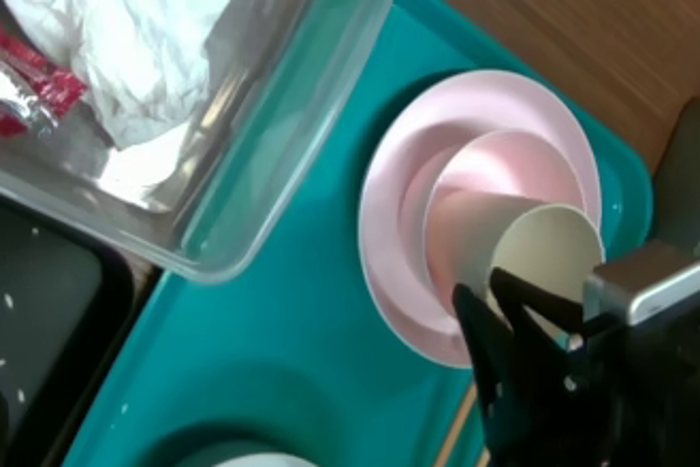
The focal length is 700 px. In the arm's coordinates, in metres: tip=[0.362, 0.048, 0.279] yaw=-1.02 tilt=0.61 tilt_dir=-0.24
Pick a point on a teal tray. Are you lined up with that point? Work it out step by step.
Teal tray: at (263, 357)
Where the gripper would land if lowered straight down: (114, 222)
Offset right in the image ≈ 0.095 m
Offset up in the image ≈ -0.094 m
Image right, in the arm's axes = (cos(yaw), sin(yaw)) = (cos(-1.02), sin(-1.02)) = (0.523, -0.852)
Image up, in the arm's axes = (-sin(yaw), cos(yaw)) = (0.852, 0.523)
Move = offset right × image right + offset up × image up = 0.095 × (0.523, -0.852) + (-0.094) × (0.852, 0.523) = (-0.030, -0.130) m
New position = tip + move = (0.362, 0.048) + (-0.030, -0.130) = (0.332, -0.082) m
Length of the move = √((-0.030)² + (-0.130)²) = 0.133 m
Lined up (within 0.02 m)? 0.133 ≥ 0.02, so no
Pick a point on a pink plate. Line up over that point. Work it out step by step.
Pink plate: at (487, 101)
Where the gripper would land if lowered straight down: (114, 222)
Offset right in the image ≈ 0.236 m
Offset up in the image ≈ 0.054 m
Image right, in the arm's axes = (cos(yaw), sin(yaw)) = (cos(-1.02), sin(-1.02)) = (0.523, -0.852)
Image up, in the arm's axes = (-sin(yaw), cos(yaw)) = (0.852, 0.523)
Move = offset right × image right + offset up × image up = 0.236 × (0.523, -0.852) + 0.054 × (0.852, 0.523) = (0.169, -0.173) m
New position = tip + move = (0.362, 0.048) + (0.169, -0.173) = (0.531, -0.125) m
Length of the move = √(0.169² + (-0.173)²) = 0.242 m
Lined up before the move (within 0.02 m)? 0.242 ≥ 0.02, so no
